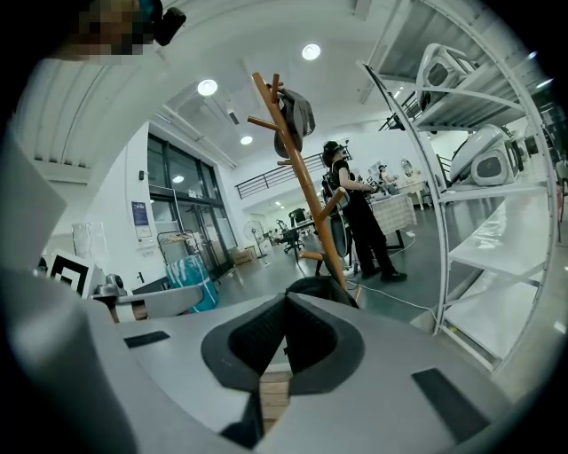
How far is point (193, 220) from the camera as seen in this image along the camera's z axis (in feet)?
11.302

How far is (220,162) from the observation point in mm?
5406

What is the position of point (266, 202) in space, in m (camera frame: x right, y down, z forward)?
(-0.975, -1.221, 6.391)

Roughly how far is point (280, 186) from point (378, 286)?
5.888 meters

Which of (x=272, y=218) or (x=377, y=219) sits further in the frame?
(x=272, y=218)

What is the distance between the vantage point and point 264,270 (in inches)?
123.00

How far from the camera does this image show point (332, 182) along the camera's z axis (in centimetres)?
121.2

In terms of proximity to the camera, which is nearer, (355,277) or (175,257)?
(355,277)

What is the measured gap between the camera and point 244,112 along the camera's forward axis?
150.55 inches

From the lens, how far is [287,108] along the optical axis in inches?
12.47

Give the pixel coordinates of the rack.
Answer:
[300, 177]

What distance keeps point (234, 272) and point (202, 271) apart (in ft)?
6.803

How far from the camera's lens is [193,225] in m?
3.340

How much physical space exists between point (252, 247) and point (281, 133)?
191.98 inches

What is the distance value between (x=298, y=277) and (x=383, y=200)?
1671mm

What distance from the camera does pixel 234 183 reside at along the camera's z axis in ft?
20.691

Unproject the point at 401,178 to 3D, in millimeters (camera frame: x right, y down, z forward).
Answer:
(3706, -1585, 3381)

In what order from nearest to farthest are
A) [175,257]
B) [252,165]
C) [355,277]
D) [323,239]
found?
1. [323,239]
2. [355,277]
3. [175,257]
4. [252,165]
